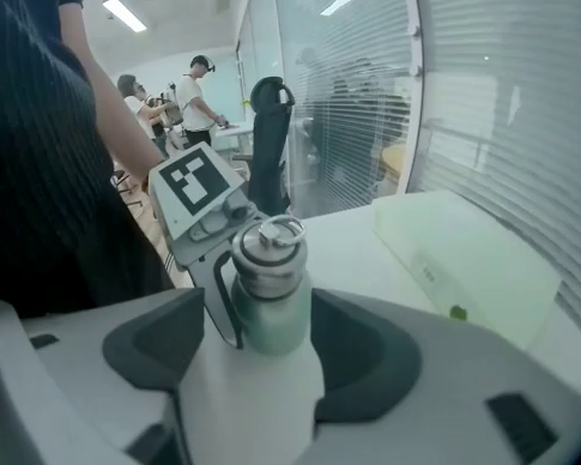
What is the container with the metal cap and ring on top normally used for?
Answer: It is normally used for holding drinks or other liquids.
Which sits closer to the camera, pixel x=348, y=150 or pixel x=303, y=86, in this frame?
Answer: Pixel x=348, y=150 is closer to the camera.
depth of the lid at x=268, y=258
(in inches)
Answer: 4.5 inches from the camera.
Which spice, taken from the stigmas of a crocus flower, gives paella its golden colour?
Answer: Saffron
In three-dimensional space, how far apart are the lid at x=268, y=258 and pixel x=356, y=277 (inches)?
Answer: 8.1 inches or so.
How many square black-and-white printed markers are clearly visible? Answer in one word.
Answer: One
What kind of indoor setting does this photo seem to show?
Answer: It looks like a bright office or lab with glass partitions and blinds.
